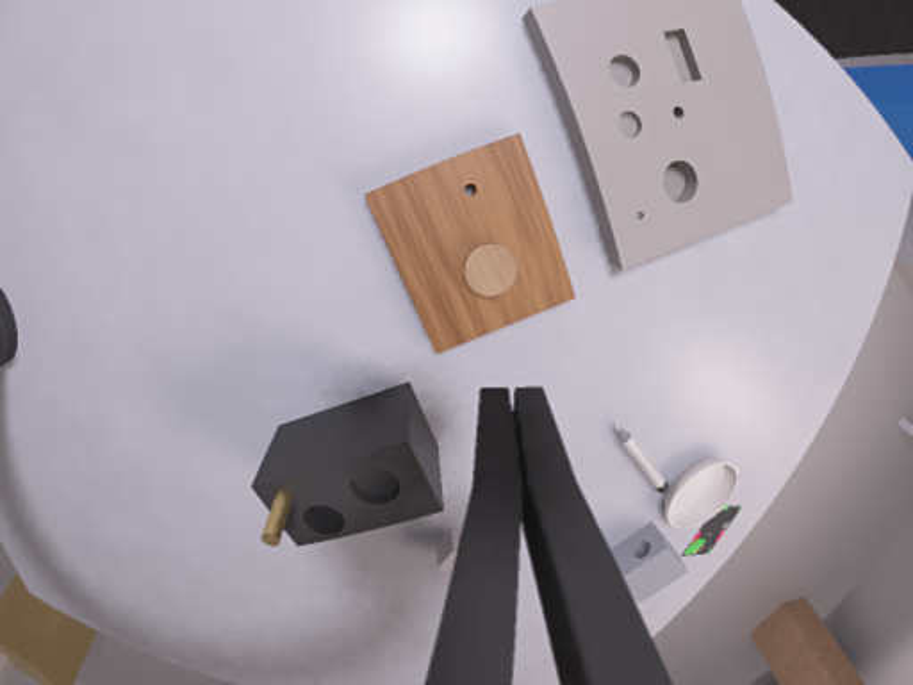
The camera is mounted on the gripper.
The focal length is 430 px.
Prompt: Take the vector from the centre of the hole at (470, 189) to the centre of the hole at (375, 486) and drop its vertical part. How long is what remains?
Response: 7.2 in

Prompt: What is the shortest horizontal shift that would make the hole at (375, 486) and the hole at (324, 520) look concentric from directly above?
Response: 1.9 in

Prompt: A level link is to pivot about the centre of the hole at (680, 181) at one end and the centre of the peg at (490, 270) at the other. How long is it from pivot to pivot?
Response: 5.8 in

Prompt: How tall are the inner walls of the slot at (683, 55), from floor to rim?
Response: 0.5 in

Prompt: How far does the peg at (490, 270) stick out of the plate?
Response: 0.3 in

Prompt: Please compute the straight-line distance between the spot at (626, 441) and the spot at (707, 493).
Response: 6.4 in

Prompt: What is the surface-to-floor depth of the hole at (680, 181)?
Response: 0.7 in

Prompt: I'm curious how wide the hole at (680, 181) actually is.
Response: 1.2 in

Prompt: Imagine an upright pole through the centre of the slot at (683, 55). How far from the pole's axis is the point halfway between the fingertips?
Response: 8.6 in

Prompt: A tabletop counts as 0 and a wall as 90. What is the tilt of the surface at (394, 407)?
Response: 90°

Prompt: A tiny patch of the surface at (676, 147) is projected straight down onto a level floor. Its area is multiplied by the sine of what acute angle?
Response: 90°

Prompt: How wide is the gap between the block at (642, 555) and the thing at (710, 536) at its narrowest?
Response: 1.0 in

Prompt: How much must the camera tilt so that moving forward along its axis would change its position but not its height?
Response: 67°

